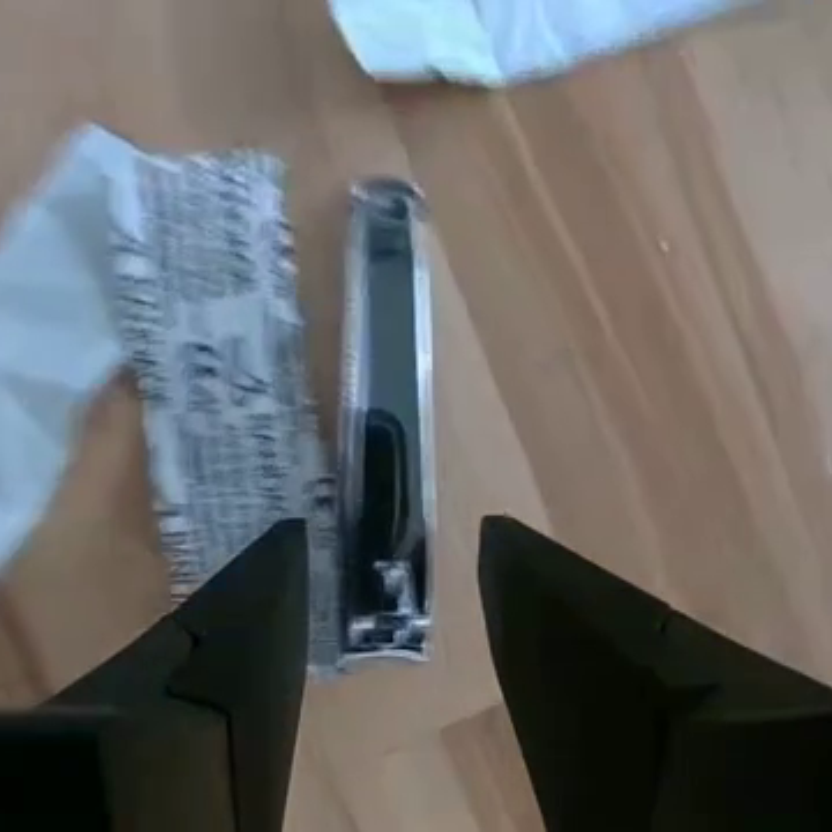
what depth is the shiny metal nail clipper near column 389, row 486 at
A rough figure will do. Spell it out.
Five inches
